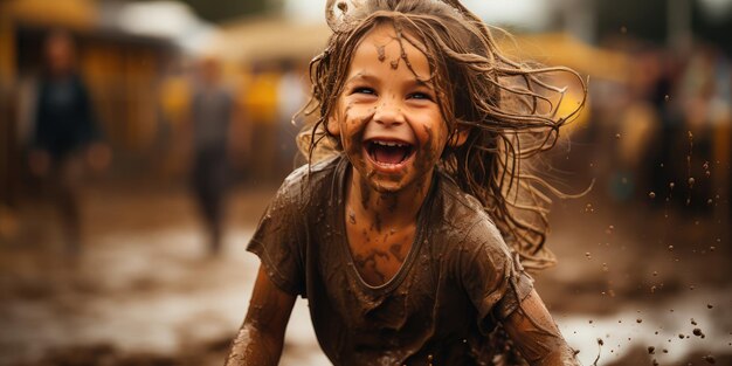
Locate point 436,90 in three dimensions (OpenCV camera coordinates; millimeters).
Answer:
(182, -238, 2238)

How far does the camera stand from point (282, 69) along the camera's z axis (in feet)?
64.0

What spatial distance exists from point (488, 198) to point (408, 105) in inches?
22.9

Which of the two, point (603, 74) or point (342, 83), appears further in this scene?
point (603, 74)

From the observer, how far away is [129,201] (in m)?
13.2

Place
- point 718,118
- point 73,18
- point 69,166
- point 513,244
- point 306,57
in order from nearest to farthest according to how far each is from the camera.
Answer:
point 513,244
point 69,166
point 718,118
point 73,18
point 306,57

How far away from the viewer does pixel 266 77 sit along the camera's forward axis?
16719mm

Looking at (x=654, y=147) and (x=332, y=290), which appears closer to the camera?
(x=332, y=290)

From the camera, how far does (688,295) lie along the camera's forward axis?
6.19 meters

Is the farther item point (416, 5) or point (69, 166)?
point (69, 166)

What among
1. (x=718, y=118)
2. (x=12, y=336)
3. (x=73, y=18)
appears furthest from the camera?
(x=73, y=18)

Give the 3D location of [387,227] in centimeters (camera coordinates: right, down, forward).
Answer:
(6, 12, 240)

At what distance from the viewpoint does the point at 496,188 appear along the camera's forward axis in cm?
265

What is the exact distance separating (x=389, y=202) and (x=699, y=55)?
10400 millimetres

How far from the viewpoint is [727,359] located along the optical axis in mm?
4191

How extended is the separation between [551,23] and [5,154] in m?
37.6

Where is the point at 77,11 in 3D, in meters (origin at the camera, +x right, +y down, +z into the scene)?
(-4.31, -2.57, 12.98)

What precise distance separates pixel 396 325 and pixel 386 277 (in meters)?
0.13

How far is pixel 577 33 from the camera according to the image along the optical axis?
40062 mm

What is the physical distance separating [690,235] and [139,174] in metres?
10.2

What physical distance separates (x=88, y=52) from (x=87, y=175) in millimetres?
3669

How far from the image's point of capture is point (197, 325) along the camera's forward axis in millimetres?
5379

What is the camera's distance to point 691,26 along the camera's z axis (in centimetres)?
3653
